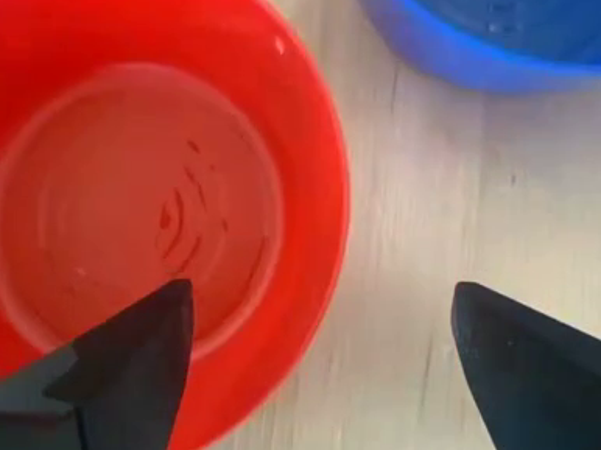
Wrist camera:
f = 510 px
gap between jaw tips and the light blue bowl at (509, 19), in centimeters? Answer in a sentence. The gap from the gripper tips to the light blue bowl at (509, 19) is around 14.5 cm.
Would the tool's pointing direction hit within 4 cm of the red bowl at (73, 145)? No
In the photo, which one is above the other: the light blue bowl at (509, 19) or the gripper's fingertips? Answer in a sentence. The light blue bowl at (509, 19) appears above the gripper's fingertips in the photo.
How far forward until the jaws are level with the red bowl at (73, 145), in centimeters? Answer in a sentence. The along-axis distance from the fingertips to the red bowl at (73, 145) works out to 8.9 cm.
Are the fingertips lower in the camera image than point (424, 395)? No.
